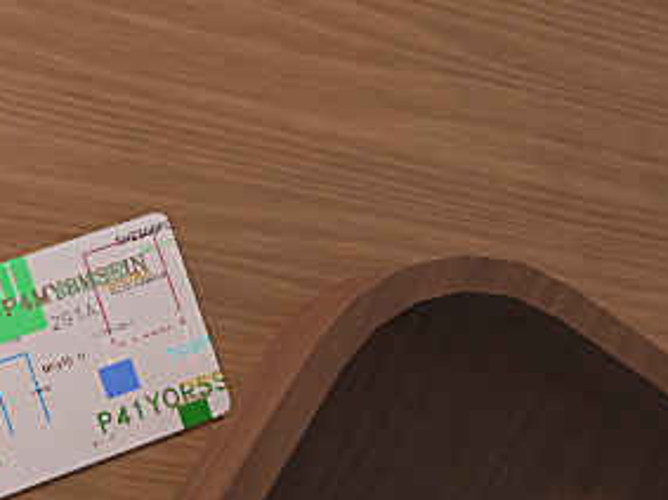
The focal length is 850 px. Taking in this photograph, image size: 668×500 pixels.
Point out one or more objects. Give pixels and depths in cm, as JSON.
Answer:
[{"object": "card", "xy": [29, 369], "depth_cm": 19.7}]

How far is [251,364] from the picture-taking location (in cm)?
21.7

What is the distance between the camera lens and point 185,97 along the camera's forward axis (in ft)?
0.716

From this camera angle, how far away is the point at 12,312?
0.197 meters

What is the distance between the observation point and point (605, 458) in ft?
0.803

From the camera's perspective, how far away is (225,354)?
0.215 meters

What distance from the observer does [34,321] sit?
0.199 m

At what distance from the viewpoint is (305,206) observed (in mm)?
226

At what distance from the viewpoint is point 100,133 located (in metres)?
0.210
